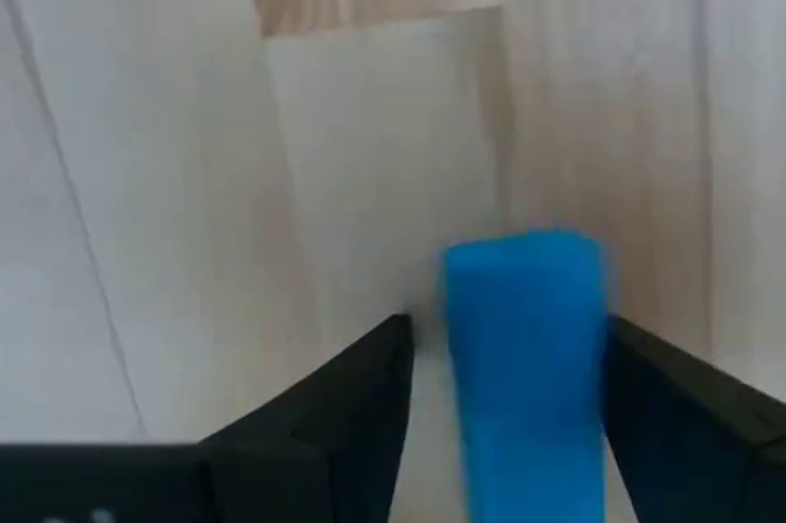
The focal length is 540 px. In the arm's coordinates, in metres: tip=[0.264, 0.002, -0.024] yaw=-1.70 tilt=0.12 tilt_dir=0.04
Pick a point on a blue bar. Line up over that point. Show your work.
Blue bar: at (523, 336)
Spot straight below the gripper: (509, 340)
Error right in the image ~ 0.001 m
Error up in the image ~ 0.008 m
Image right, in the arm's axes = (cos(yaw), sin(yaw)) = (cos(-1.70), sin(-1.70)) = (-0.129, -0.992)
Image up, in the arm's axes = (-sin(yaw), cos(yaw)) = (0.992, -0.129)
Move = error right * image right + error up * image up = 0.001 * (-0.129, -0.992) + 0.008 * (0.992, -0.129) = (0.008, -0.002) m
Target = tip + move = (0.264, 0.002) + (0.008, -0.002) = (0.272, 0.000) m
Length of the move = sqrt(0.008**2 + (-0.002)**2) = 0.008 m
Lined up before the move (within 0.02 m)? 0.008 < 0.02, so yes
